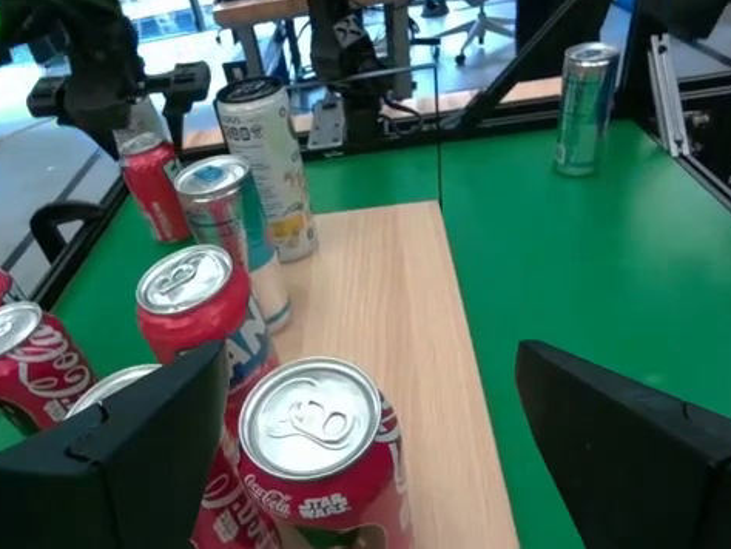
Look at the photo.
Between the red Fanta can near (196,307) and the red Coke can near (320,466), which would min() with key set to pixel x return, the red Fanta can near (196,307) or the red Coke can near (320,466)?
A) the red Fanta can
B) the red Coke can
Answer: A) the red Fanta can
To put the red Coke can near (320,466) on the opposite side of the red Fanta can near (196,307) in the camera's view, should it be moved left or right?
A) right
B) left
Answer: B) left
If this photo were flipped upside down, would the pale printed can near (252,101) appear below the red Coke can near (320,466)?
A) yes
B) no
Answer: A) yes
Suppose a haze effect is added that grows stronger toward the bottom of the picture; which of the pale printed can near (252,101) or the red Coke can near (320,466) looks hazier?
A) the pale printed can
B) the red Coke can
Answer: B) the red Coke can
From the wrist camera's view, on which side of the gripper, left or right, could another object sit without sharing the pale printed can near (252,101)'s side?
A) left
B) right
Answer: B) right
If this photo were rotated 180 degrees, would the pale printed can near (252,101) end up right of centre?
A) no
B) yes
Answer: B) yes
